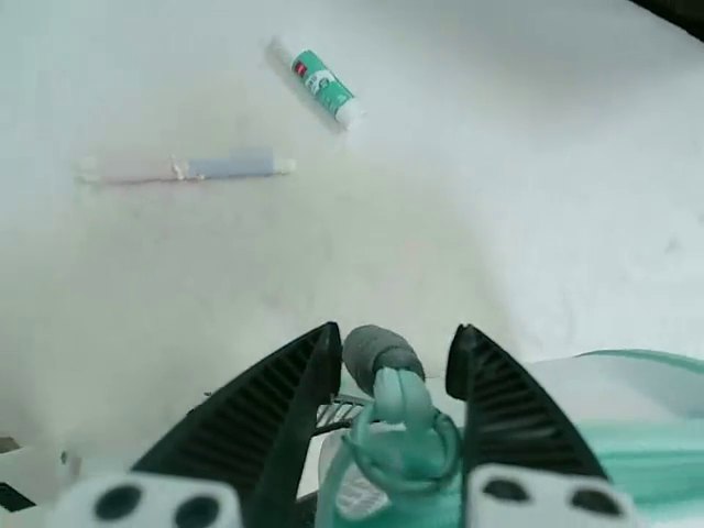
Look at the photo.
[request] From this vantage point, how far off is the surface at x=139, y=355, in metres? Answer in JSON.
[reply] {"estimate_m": 0.31}
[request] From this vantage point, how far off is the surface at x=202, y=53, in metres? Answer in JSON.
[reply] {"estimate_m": 0.34}
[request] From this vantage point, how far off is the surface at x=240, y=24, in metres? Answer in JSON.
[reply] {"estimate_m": 0.35}
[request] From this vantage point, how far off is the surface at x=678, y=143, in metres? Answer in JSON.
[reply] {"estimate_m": 0.35}
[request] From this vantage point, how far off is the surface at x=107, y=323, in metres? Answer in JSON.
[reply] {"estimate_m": 0.31}
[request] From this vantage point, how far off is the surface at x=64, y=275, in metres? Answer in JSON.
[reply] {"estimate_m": 0.31}
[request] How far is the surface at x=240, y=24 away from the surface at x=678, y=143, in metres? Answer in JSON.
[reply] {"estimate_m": 0.32}
